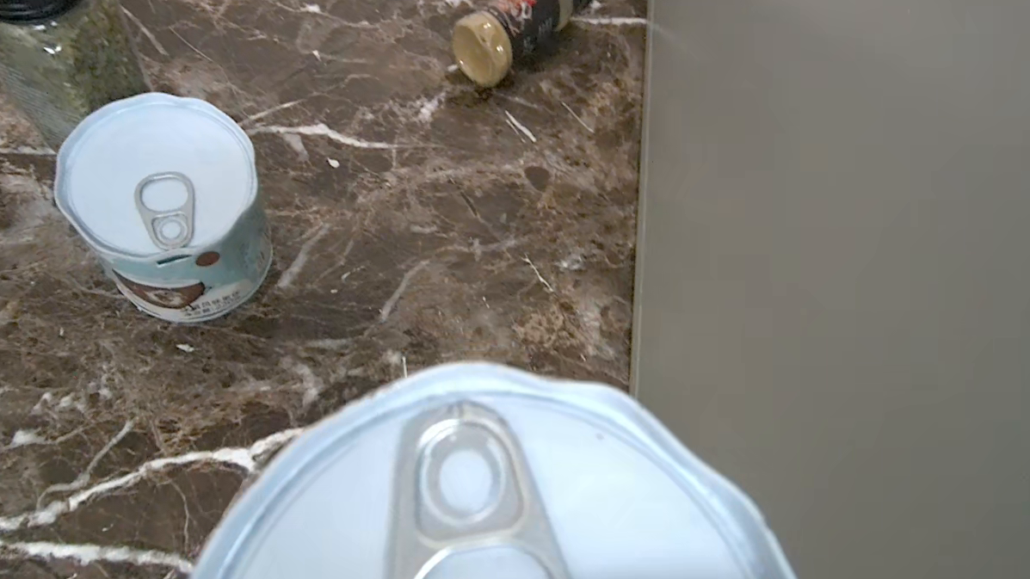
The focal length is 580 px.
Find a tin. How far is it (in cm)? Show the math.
Pixel: (156, 163)
Edges: (99, 258), (252, 146)
Size in pixels = sqrt((252 - 99)^2 + (258 - 146)^2) = 190 px
Actual size ≈ 7.2 cm
Depth = focal length * actual size / size in pixels = 580 * 7.2 / 190 = 22.0 cm
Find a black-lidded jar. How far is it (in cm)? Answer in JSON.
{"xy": [41, 16], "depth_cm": 21.3}
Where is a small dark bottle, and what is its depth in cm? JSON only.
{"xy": [500, 34], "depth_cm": 34.4}
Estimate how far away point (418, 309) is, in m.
0.308
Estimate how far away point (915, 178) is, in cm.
16.0
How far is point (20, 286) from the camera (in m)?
0.267
